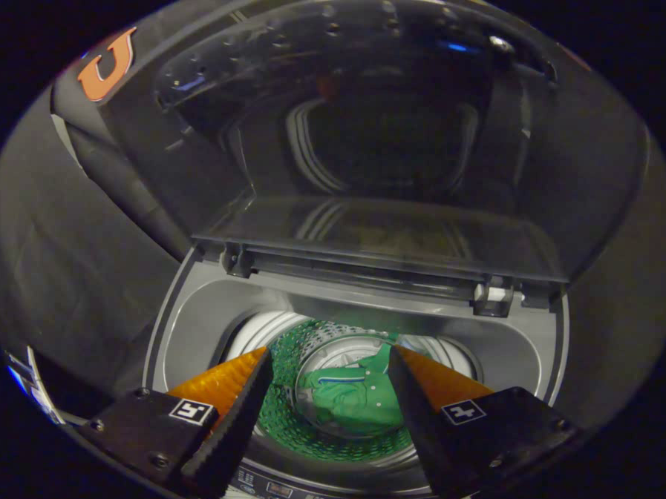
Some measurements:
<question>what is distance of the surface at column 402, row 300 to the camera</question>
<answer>170 mm.</answer>
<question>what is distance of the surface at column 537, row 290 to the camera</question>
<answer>133 mm.</answer>
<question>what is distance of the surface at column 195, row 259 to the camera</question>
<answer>236 mm.</answer>
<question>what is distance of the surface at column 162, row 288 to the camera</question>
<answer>850 mm.</answer>
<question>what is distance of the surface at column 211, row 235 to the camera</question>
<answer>211 mm.</answer>
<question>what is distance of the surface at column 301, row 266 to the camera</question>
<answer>201 mm.</answer>
